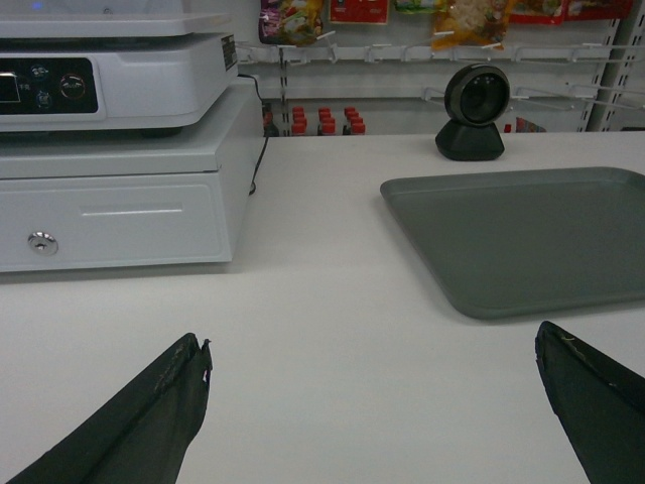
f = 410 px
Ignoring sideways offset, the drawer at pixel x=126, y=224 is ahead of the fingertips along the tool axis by 8.6 inches.
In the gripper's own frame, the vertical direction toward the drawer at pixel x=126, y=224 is down.
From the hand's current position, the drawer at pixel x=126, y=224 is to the left.
